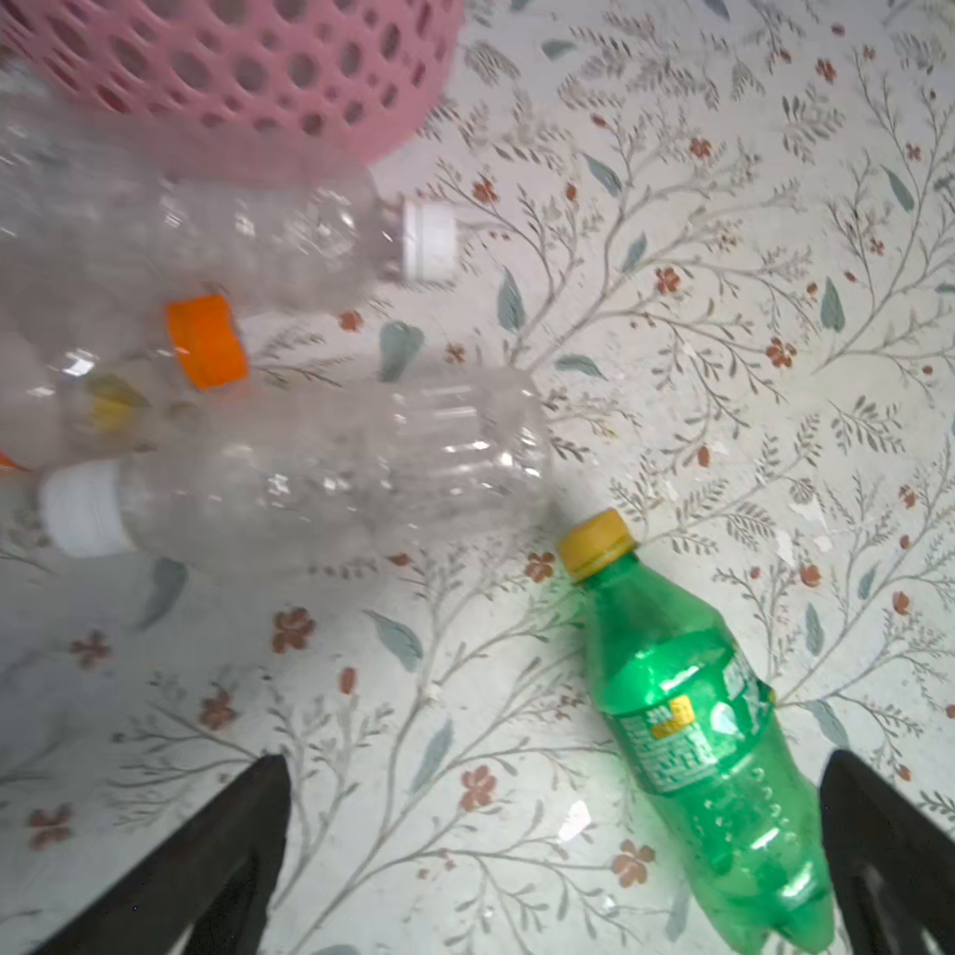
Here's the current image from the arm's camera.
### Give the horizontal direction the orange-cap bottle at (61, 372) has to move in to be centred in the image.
right

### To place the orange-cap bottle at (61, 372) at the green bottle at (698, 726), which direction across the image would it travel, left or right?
right

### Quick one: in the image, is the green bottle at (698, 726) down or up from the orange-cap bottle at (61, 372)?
down

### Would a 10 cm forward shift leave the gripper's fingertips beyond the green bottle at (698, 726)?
yes

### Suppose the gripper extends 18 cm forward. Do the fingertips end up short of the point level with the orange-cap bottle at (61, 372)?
no

